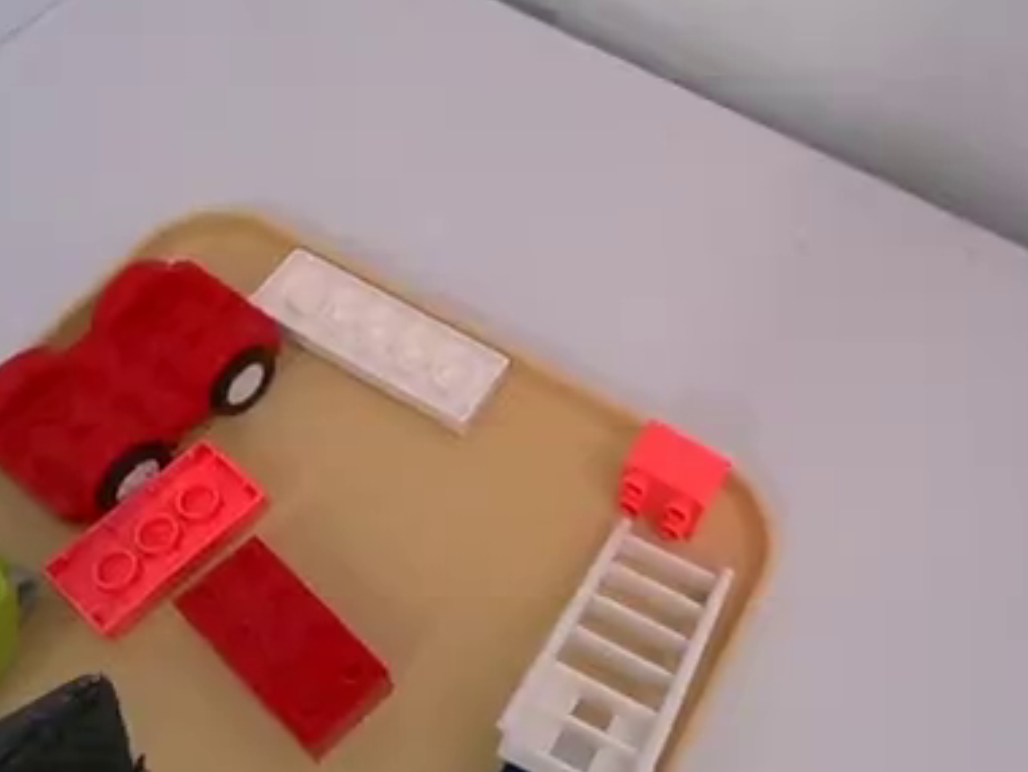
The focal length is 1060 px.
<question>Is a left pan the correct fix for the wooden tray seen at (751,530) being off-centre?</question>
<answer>no</answer>
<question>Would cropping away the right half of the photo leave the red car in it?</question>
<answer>yes</answer>
